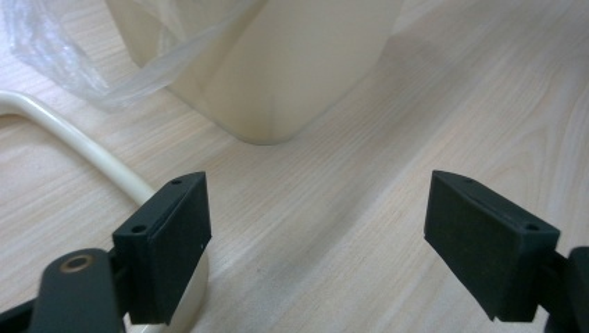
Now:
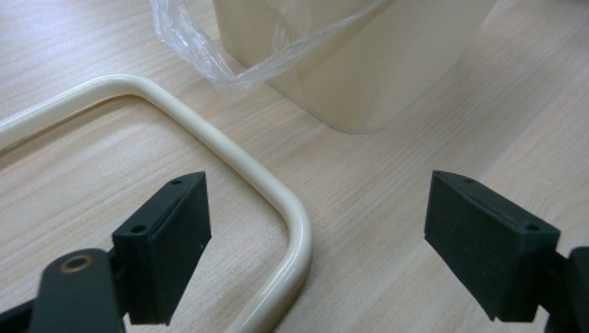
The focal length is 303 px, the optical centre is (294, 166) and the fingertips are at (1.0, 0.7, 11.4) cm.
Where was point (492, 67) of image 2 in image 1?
[408, 70]
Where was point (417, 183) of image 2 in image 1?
[325, 194]
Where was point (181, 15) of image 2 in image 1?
[45, 26]
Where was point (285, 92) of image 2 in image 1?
[192, 103]
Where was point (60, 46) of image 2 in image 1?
out of view
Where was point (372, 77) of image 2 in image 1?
[264, 86]
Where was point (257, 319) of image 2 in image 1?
out of view
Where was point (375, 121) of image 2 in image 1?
[283, 130]
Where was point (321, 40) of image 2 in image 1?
[197, 48]
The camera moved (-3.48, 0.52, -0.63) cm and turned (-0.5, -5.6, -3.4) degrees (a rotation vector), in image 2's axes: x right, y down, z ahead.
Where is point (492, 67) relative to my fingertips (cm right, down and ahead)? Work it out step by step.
In image 1: (408, 70)
Lens distortion: small
With the camera's turn undone = (408, 70) rotated by (0.5, 5.6, 3.4) degrees = (450, 71)
Shift in x = 450 - 492 = -42 px
Pixels from centre = 450 - 294 = 156 px
Depth = (focal length * move right - pixels from centre * move ahead) / shift = (303 * (-3.48) - 156 * (-0.63)) / (-42) = (-1054.44 - (-98.28)) / (-42) = -956.16 / (-42) = 22.8 cm
Right of the camera: about 15.1 cm
Down from the camera: about -7.6 cm
From the fingertips = (right, down, depth) - fingertips = (15.1, -7.6, 22.8) - (1.0, 0.7, 11.4) = (14.1, -8.3, 11.4) cm
Is that point where the fingertips would close? no
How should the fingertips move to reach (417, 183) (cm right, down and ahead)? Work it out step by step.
In image 1: (325, 194)
Lens distortion: small
With the camera's turn undone = (325, 194) rotated by (0.5, 5.6, 3.4) degrees = (354, 194)
Shift in x = 354 - 417 = -63 px
Pixels from centre = 354 - 294 = 60 px
Depth = (focal length * move right - pixels from centre * move ahead) / shift = (303 * (-3.48) - 60 * (-0.63)) / (-63) = (-1054.44 - (-37.8)) / (-63) = -1016.64 / (-63) = 16.1 cm
Right of the camera = (x - centre x) * depth / focal length = (417 - 294) * 16.1 / 303 = 6.5 cm
Down from the camera = (y - centre y) * depth / focal length = (183 - 166) * 16.1 / 303 = 0.9 cm
From the fingertips = (right, down, depth) - fingertips = (6.5, 0.9, 16.1) - (1.0, 0.7, 11.4) = (5.5, 0.2, 4.7) cm
Is that point where the fingertips would close? no
